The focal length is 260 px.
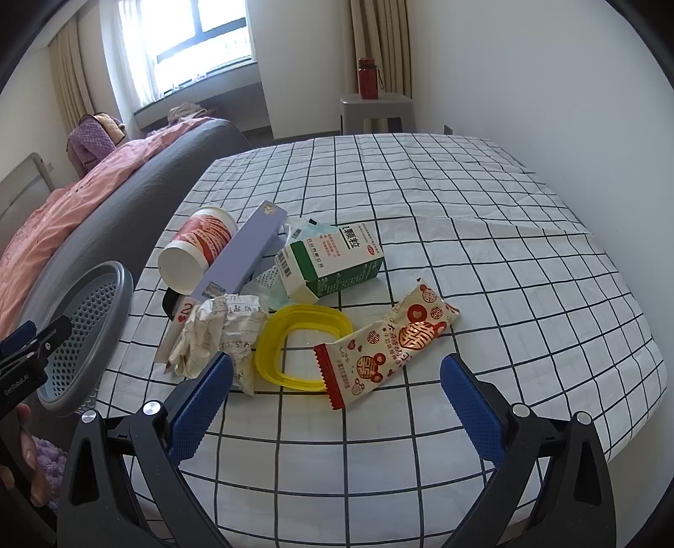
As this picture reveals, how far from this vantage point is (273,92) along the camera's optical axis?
1500 millimetres

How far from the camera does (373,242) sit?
0.751 feet

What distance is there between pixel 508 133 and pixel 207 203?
32.23 inches

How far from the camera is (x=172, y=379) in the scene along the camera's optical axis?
190mm

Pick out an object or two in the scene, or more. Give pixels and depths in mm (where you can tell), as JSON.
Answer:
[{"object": "paper cup", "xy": [198, 249], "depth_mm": 206}, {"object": "lilac box", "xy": [240, 257], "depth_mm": 225}, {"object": "red-and-white snack wrapper", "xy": [392, 342], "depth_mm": 179}, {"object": "crumpled paper", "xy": [219, 333], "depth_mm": 162}, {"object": "green-and-white carton", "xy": [329, 261], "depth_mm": 209}, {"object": "yellow plastic ring", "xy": [295, 350]}]

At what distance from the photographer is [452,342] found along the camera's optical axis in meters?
0.19

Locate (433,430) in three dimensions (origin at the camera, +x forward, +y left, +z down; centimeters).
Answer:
(14.8, -6.6, 10.2)

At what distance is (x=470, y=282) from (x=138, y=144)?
1.29m

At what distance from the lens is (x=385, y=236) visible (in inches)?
11.12

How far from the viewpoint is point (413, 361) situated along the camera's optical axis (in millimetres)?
186

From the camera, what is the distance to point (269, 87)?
1469 mm

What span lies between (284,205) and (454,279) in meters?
0.25

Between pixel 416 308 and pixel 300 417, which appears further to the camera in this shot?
pixel 416 308

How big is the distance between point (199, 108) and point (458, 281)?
96.66 inches

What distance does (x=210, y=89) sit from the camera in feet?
5.07

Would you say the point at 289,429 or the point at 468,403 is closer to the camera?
the point at 468,403

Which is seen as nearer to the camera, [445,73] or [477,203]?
[477,203]

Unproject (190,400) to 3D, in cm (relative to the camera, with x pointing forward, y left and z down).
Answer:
(7.1, 5.0, 4.0)
